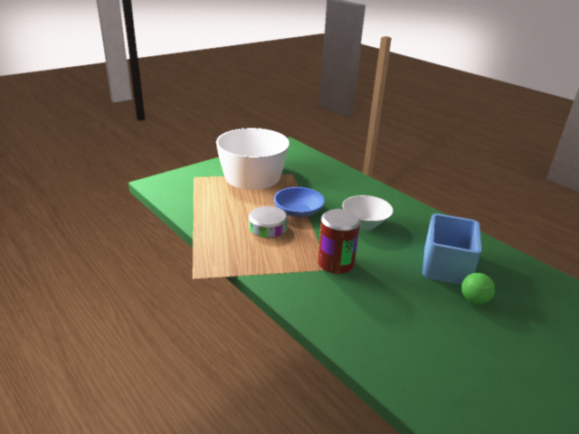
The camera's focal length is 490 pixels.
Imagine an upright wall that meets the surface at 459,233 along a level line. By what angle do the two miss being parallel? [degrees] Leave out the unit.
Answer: 0
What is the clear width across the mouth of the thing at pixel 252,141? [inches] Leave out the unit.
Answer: 7
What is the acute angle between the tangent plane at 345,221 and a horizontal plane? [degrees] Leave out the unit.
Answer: 0
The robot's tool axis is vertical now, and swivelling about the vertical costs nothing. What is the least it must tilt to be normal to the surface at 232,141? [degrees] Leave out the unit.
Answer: 80
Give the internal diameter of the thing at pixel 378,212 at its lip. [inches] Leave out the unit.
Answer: 4
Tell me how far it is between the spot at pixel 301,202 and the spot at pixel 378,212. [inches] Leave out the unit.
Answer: 7
